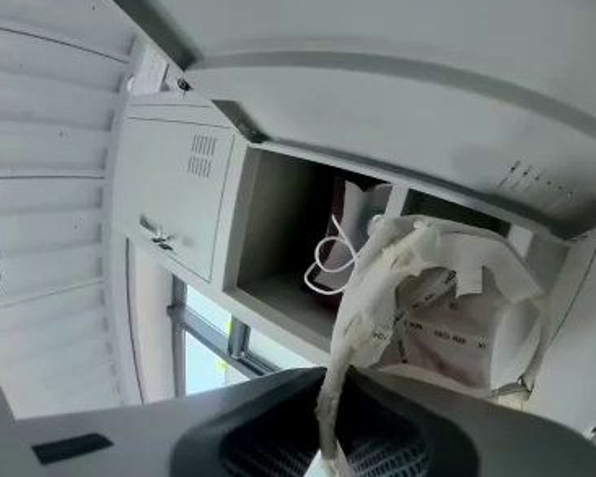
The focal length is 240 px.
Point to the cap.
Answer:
(447, 298)

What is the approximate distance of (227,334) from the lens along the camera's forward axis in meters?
1.61

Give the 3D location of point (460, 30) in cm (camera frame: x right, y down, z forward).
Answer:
(7.6, -10.6, 8.5)

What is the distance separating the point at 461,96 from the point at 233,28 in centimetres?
17.1

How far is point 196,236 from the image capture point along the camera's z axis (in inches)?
16.82

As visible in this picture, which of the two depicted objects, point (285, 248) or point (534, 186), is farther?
point (285, 248)

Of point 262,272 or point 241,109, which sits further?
point 262,272

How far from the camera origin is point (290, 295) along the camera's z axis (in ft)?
1.46

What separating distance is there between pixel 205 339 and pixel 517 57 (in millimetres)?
1819

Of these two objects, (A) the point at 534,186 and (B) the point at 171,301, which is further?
(B) the point at 171,301

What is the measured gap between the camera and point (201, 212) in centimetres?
41.4

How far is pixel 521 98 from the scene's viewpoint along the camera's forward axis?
0.294 feet

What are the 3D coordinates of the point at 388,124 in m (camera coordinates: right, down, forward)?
(0.071, -0.093, 0.180)

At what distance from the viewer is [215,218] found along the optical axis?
0.40m

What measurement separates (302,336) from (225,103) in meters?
0.32

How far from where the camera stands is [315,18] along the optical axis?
12.3cm

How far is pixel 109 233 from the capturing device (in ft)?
4.57

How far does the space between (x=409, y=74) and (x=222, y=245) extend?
0.35 meters
